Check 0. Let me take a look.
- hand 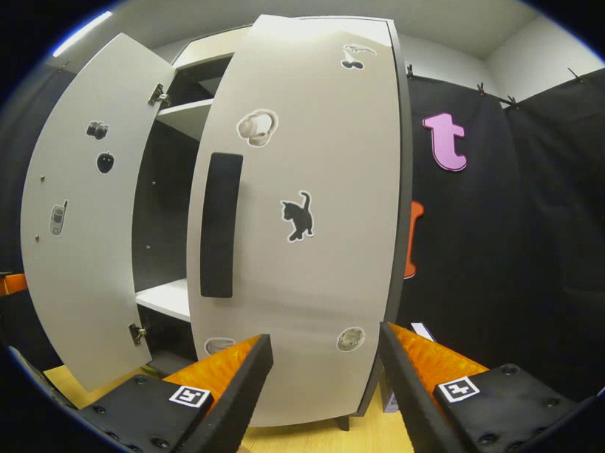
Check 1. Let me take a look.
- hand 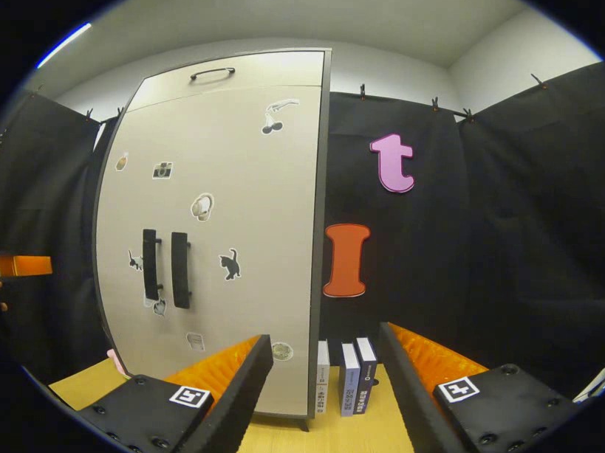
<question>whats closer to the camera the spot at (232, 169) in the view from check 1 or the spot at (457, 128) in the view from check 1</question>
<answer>the spot at (232, 169) in the view from check 1</answer>
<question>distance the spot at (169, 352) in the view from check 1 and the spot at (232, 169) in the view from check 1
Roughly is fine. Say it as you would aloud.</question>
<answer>nineteen inches</answer>
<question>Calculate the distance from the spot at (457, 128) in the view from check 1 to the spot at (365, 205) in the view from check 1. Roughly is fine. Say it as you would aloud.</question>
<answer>twenty-nine inches</answer>
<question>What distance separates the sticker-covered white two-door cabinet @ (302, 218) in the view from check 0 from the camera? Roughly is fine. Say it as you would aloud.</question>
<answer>thirteen inches</answer>
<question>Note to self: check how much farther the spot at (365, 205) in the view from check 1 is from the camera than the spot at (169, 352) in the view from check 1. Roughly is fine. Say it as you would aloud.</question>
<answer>twenty inches</answer>
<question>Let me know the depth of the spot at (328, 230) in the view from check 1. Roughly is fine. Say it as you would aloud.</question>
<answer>thirty-six inches</answer>
